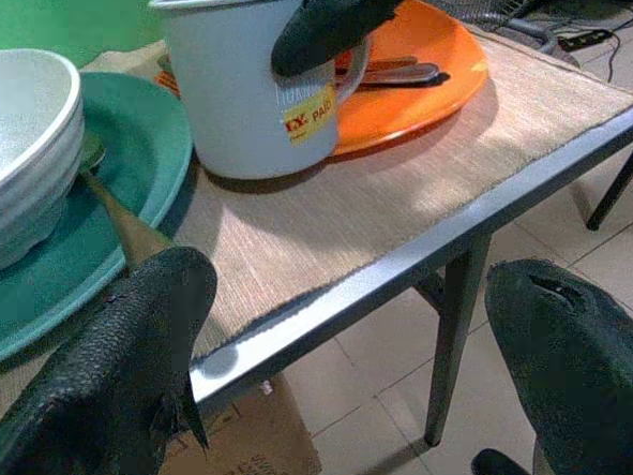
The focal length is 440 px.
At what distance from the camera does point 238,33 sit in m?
0.161

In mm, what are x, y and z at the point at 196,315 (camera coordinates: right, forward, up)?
(-25, 91, -16)

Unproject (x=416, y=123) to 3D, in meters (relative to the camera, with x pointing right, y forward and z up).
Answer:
(0.051, 0.224, 0.058)

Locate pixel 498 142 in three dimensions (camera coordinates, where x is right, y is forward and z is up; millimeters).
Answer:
(96, 231, 51)

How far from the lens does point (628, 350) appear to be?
63mm

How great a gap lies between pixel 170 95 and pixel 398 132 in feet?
0.407

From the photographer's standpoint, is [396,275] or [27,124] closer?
[396,275]

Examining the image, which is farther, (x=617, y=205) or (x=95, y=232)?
(x=617, y=205)

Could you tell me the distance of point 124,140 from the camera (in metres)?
0.244

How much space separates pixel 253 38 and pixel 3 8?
0.266 meters

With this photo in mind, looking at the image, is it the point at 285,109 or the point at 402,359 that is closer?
the point at 285,109

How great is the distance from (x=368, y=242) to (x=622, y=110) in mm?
163

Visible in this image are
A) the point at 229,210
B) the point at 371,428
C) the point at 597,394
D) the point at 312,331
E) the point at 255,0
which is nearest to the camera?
the point at 597,394

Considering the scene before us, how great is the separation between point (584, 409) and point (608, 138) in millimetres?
206

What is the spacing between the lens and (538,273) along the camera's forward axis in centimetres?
8.5

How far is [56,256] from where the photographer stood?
7.75 inches

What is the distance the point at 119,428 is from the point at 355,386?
813 millimetres

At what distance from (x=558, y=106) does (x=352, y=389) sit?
26.94 inches

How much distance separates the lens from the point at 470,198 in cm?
20.8

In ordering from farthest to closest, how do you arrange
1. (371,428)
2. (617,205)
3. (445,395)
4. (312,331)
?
(617,205) > (371,428) > (445,395) > (312,331)

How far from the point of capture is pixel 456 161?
0.739 ft

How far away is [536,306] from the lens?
0.266ft

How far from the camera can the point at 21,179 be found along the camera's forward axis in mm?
149
